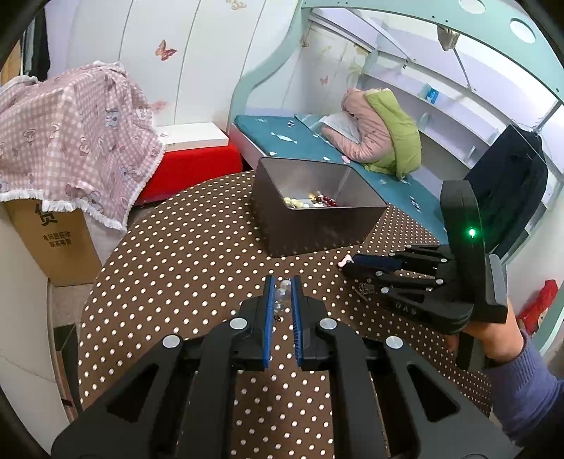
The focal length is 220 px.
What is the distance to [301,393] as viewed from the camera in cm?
13.4

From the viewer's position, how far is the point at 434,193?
1.388 metres

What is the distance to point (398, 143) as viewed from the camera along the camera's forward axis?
1.133 m

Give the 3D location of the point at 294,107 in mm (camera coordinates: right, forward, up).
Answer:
(95, 1530, 949)

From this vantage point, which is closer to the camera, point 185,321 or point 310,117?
point 185,321

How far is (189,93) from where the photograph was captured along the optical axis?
3.470ft

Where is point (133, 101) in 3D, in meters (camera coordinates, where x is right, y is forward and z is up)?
(-0.693, 0.698, 0.585)

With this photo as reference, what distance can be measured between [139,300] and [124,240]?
7.4 cm

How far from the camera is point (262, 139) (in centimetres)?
115.2

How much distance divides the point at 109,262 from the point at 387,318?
300 mm

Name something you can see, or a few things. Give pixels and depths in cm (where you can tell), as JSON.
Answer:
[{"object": "bed", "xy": [300, 141], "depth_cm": 127.0}, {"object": "cardboard box", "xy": [60, 244]}, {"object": "dark metal tin", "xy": [317, 230], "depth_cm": 21.9}, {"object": "brown dotted table", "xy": [176, 247], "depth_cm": 20.2}, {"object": "red box", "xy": [194, 166], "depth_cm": 109.0}, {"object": "blue sleeve", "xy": [525, 385]}]

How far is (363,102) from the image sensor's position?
1.170 m

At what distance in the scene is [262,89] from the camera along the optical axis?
4.217 feet

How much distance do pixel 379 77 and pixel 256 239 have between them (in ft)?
6.604

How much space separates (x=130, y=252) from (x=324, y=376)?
21.6 cm

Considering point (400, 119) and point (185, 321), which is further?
point (400, 119)

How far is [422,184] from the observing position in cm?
146.3

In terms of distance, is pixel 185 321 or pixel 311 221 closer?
pixel 185 321
